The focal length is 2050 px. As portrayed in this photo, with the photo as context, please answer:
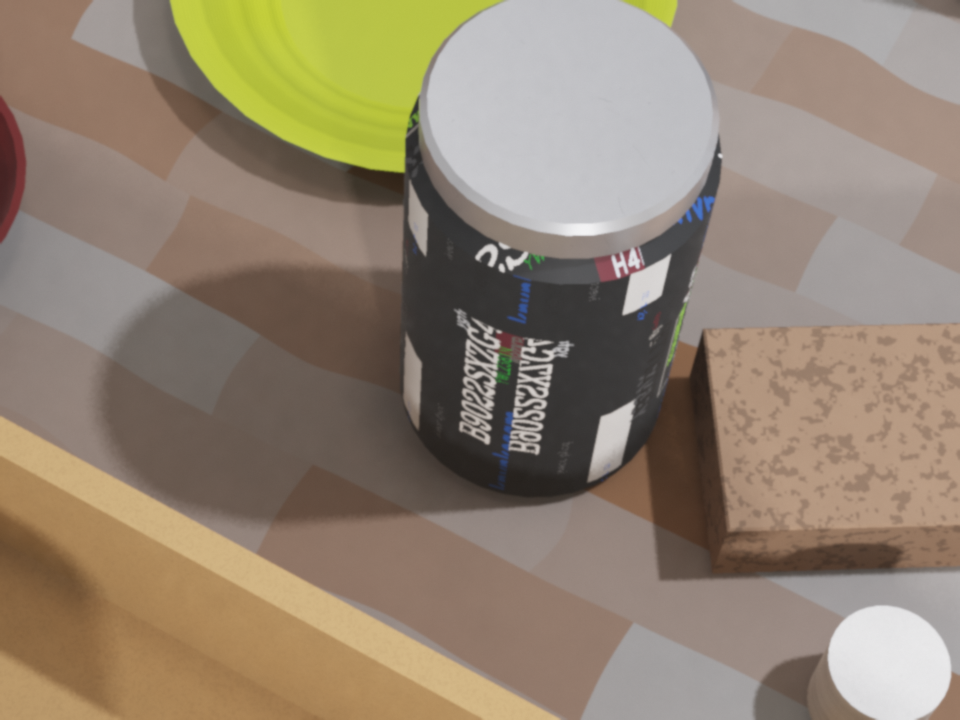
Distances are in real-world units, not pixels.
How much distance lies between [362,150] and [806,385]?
168 mm

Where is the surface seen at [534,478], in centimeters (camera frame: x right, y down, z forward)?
(1.7, 3.6, 62.6)

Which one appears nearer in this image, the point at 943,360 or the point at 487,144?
the point at 487,144

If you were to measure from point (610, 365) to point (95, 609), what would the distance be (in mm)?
175

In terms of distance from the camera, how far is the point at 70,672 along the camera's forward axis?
23.86 inches

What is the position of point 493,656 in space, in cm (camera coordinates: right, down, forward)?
(0.4, 9.0, 61.8)

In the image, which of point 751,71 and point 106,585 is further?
point 751,71

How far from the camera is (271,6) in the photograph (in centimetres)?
72.8

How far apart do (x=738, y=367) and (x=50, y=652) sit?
22.6cm

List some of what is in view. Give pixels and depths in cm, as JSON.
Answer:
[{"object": "jar", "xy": [551, 238], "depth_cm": 51.5}]

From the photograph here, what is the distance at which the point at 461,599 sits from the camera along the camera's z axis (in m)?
0.626

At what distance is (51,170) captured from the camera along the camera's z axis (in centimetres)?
69.6

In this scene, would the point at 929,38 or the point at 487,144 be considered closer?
the point at 487,144

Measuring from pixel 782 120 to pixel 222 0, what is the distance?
201mm

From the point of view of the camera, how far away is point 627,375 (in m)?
0.582

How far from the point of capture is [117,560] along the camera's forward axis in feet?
1.908

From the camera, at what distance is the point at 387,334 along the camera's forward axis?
67.1 centimetres

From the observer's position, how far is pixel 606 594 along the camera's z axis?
629 mm
